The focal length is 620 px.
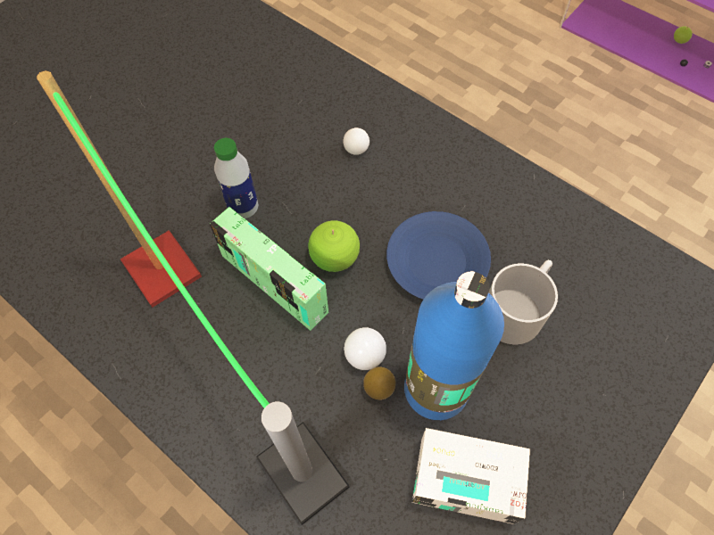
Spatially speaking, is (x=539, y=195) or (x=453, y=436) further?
(x=539, y=195)

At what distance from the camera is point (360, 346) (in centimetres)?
81.0

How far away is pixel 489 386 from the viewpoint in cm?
84.1

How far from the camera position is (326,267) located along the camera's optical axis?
0.887 metres

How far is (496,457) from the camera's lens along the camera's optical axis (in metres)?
0.736

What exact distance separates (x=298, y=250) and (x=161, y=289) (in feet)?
0.678

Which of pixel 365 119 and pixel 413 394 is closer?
pixel 413 394

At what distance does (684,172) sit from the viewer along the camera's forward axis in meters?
2.028

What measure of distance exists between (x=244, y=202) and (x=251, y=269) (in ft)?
0.396

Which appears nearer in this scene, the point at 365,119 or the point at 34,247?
the point at 34,247

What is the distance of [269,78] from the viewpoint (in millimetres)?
1109

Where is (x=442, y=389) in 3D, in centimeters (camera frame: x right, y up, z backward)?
(9.6, -13.8, -70.2)

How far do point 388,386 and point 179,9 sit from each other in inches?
33.48

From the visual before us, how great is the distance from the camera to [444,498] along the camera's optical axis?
28.14 inches

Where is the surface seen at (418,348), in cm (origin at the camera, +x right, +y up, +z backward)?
(6.5, -8.6, -66.4)

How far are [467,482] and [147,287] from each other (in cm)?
51.5

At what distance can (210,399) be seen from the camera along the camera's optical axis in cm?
83.5

